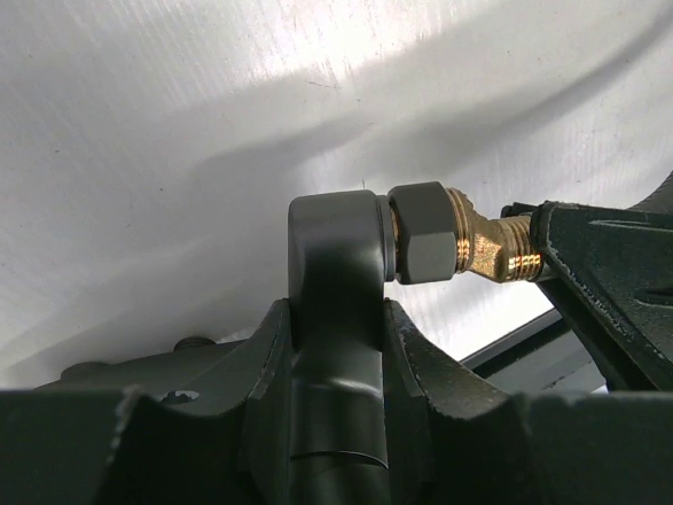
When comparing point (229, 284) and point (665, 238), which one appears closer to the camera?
point (665, 238)

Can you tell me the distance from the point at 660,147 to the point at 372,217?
20.5 cm

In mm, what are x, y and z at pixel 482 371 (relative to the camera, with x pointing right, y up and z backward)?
(104, -86, -317)

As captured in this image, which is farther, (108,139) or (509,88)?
(509,88)

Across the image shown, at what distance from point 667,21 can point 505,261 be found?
14.8cm

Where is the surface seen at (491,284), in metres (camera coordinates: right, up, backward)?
(0.090, -0.019, -0.258)

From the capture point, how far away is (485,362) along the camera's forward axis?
1.039ft

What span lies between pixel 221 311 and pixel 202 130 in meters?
0.081

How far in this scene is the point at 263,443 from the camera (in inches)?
2.80

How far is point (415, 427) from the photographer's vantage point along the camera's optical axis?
62 millimetres

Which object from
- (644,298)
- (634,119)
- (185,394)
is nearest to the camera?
(185,394)

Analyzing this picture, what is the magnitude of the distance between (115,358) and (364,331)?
0.380 feet

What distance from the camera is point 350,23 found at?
0.456 ft

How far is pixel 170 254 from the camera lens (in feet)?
0.542

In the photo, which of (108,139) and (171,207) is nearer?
(108,139)

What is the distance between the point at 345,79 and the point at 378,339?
86 mm

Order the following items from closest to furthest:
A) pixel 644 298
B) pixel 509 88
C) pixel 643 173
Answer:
pixel 644 298 < pixel 509 88 < pixel 643 173

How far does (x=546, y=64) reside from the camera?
17.6cm

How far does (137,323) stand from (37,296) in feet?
0.118

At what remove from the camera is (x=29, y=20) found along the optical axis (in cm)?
11.1

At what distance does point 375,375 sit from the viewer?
0.137 meters

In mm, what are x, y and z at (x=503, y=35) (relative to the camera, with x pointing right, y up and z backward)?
(61, 79, -161)

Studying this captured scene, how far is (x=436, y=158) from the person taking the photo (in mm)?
184
